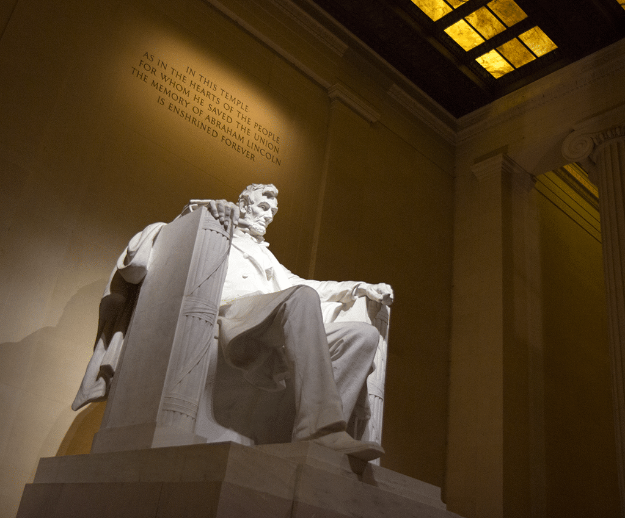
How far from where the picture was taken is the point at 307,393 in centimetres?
299

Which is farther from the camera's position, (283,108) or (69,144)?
(283,108)

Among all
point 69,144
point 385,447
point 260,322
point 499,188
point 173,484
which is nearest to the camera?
point 173,484

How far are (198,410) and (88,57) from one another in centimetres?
369

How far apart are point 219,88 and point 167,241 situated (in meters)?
3.28

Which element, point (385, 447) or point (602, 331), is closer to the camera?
point (385, 447)

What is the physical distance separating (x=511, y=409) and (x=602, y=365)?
8.88 feet

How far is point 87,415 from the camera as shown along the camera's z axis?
493cm

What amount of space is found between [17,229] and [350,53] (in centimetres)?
475

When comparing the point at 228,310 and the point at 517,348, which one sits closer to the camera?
the point at 228,310

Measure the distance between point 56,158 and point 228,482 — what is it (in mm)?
3723

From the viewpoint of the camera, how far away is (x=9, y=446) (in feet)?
14.6

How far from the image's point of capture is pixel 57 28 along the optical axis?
18.2 feet

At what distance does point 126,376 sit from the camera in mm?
3462

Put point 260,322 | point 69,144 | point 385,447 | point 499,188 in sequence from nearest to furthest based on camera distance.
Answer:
1. point 260,322
2. point 69,144
3. point 385,447
4. point 499,188

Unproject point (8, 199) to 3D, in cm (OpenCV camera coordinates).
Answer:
(-222, -43, 489)

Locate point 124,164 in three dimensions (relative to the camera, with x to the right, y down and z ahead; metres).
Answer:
(-1.59, -0.80, 5.69)

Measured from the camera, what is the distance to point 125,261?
12.3 ft

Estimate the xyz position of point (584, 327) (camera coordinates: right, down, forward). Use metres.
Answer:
(3.76, 0.94, 9.24)

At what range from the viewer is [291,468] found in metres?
2.56

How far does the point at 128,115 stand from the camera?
5.84m

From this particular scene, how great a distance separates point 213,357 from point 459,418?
488 centimetres

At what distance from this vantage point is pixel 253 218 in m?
4.56
